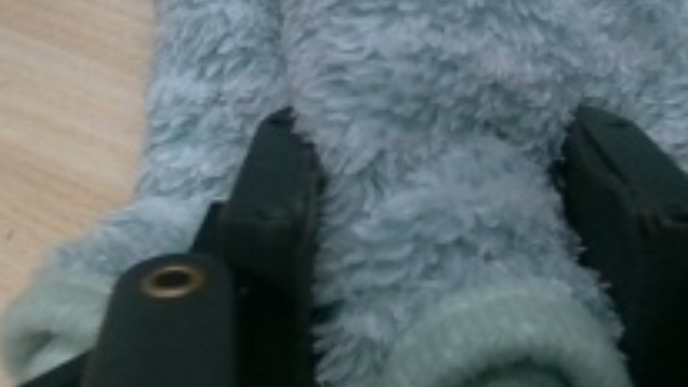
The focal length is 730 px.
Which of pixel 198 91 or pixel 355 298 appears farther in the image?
pixel 198 91

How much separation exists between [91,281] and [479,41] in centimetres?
5.3

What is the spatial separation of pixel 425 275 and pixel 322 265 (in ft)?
0.035

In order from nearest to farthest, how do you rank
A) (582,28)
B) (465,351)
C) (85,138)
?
(465,351)
(582,28)
(85,138)

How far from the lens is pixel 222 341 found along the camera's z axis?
0.059 meters

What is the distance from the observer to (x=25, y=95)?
0.428 feet

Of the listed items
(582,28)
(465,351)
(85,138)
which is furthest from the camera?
(85,138)

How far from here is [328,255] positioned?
0.253ft

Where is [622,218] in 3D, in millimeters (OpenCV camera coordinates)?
(28, 2, 71)

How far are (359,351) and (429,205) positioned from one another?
1.6 centimetres

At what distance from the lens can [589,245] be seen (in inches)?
3.09

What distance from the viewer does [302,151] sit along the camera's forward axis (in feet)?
0.266

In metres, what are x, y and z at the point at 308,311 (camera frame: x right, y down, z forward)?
(-0.003, 0.011, 0.073)

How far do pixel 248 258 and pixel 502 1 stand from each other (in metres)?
0.045

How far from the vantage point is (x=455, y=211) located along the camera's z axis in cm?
7.6

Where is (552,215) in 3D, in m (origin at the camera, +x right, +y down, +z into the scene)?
(0.023, 0.002, 0.081)

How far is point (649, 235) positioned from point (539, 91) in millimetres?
24

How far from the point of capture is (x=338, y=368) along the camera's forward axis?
0.074 m

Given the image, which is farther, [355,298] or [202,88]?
[202,88]

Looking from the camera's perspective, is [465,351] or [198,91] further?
[198,91]

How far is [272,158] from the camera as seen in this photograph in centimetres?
8.0

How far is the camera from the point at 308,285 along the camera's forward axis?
0.073 meters
